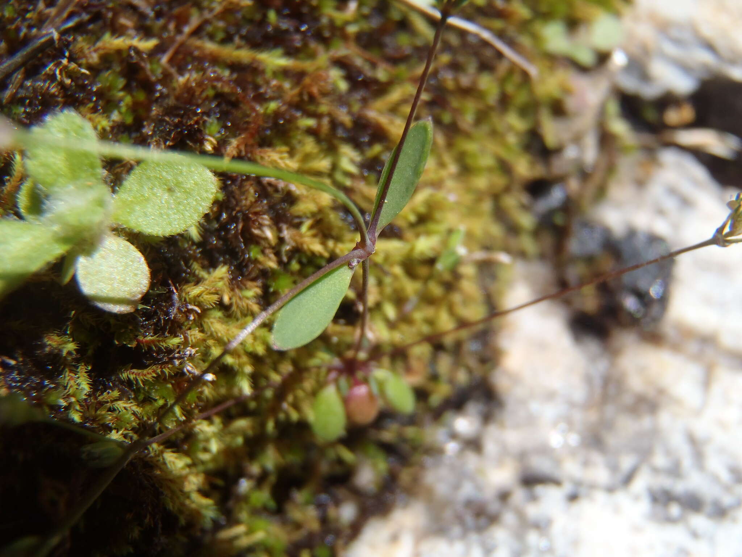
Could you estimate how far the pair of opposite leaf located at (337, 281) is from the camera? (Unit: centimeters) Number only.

4.9

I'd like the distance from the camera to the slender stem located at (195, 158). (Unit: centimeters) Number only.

3.9

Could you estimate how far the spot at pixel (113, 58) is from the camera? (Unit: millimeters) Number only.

57

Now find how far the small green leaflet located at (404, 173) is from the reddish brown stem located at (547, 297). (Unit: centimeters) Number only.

1.9

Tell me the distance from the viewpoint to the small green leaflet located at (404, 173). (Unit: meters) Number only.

0.048

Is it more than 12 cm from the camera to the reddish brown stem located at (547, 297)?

nope

